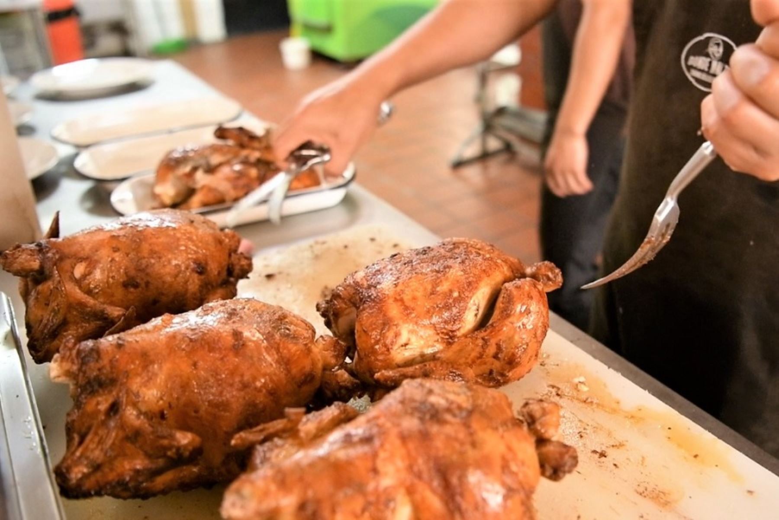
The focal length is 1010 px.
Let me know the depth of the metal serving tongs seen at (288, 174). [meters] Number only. 1.20
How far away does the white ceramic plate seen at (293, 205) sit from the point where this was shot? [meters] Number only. 1.21
